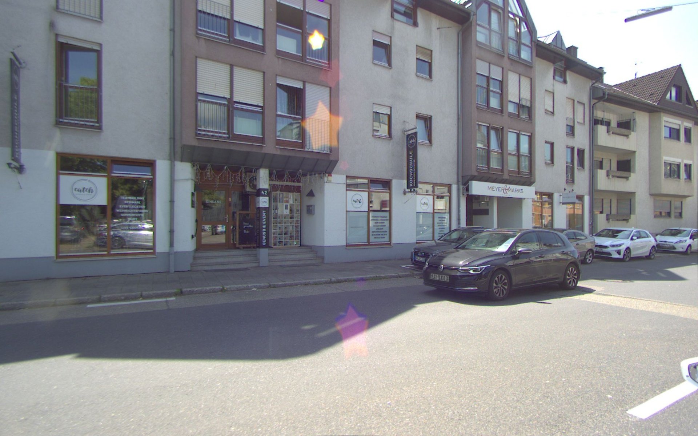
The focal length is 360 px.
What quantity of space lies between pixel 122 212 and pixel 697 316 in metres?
12.7

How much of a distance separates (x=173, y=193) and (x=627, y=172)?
2830cm

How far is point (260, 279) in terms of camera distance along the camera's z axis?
895 cm

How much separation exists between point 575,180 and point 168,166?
2280 centimetres

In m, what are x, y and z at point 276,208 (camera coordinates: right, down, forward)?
(-2.79, -0.43, 13.27)

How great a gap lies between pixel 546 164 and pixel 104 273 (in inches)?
847

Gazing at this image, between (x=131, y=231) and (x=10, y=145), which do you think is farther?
(x=131, y=231)

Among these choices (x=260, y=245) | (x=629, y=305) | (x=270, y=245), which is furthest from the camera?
(x=270, y=245)

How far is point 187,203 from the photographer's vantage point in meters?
10.6

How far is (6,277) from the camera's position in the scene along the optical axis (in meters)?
8.44

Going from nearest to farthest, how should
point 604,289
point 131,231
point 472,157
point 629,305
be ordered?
point 629,305, point 604,289, point 131,231, point 472,157

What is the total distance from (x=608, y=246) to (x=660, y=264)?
2755 millimetres

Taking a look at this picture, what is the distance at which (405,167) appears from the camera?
1465cm

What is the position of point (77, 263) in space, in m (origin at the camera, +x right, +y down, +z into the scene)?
(-7.05, 1.05, 9.20)

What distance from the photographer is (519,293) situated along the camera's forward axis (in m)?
7.51

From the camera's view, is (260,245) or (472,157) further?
(472,157)

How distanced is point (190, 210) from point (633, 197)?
29294mm

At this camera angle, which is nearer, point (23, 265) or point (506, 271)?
point (506, 271)

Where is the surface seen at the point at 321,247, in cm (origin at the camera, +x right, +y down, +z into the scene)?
(-110, 93, 1297)

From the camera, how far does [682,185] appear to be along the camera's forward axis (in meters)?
27.8

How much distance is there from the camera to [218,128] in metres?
10.5

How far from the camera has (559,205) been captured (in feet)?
70.4

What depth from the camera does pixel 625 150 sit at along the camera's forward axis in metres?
25.8
